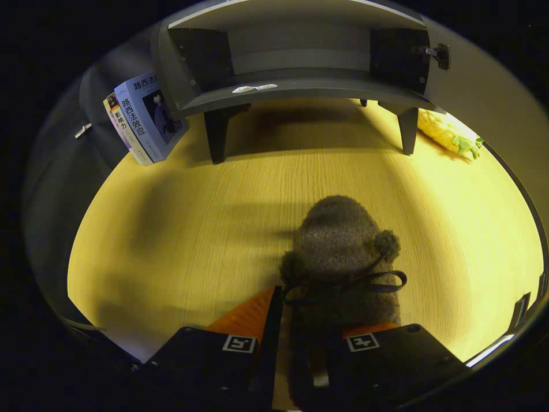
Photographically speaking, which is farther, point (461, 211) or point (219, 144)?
point (219, 144)

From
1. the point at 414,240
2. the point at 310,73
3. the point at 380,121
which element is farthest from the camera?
the point at 380,121

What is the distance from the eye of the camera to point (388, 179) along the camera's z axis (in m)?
0.229

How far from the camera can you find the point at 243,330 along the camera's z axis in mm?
81

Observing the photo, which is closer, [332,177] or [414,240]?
[414,240]

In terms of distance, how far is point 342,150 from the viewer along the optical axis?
0.281 meters

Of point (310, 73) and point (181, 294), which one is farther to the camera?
point (310, 73)

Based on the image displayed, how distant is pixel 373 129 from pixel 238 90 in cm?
27.1

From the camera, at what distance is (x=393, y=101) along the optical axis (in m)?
0.164

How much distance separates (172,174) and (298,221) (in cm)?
25.9

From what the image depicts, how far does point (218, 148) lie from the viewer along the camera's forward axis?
11.55 inches

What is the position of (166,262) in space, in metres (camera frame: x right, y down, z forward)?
(-0.141, 0.079, 0.204)

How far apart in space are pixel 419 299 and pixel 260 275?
0.172 metres

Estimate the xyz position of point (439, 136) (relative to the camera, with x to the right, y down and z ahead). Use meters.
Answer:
(0.314, -0.166, 0.242)

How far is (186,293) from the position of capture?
0.583 feet

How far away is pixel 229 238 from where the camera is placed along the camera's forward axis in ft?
0.705

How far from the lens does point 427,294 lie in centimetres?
12.7

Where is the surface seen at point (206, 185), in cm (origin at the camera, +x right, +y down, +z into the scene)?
(-10.4, -3.7, 27.7)

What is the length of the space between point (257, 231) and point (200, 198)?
110 millimetres

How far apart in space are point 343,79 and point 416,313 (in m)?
0.359

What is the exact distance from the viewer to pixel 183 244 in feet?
0.713

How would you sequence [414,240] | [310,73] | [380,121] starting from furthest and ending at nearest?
[380,121]
[310,73]
[414,240]

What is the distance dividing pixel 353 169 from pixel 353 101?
336 millimetres
